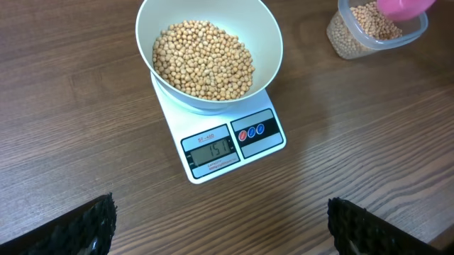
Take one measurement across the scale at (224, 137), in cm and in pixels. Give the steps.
Actual size ≈ 14.9 cm
Edge pixels: (170, 130), (266, 93)
Size in the image = √((266 − 170)² + (130 − 93)²) = 103 px
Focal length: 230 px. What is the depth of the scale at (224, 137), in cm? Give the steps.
Depth = focal length × actual size / size in the image = 230 × 14.9 / 103 = 33.3 cm
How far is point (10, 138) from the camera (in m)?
0.277
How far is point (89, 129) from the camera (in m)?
0.299
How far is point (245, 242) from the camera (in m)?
0.303
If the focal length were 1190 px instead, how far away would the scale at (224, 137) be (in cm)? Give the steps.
Depth = focal length × actual size / size in the image = 1190 × 14.9 / 103 = 172.1 cm
